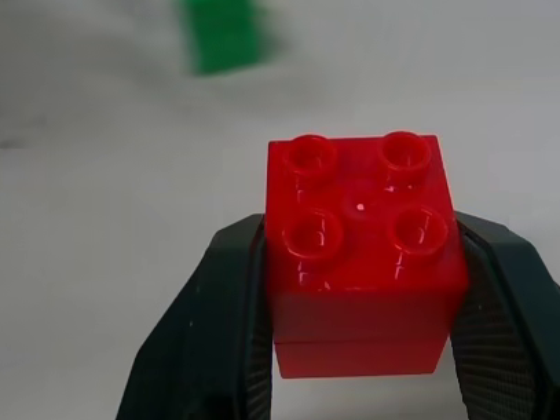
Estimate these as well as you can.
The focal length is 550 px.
pixel (278,201) to pixel (150,362) depth separation: 2.2 cm.
estimated 3D distance, pixel (212,302) to pixel (314,148): 3.2 cm.
pixel (212,302) observed depth: 6.9 cm.
pixel (222,281) range from camera: 7.2 cm.
sensor-to-pixel (293,316) distance: 8.5 cm.
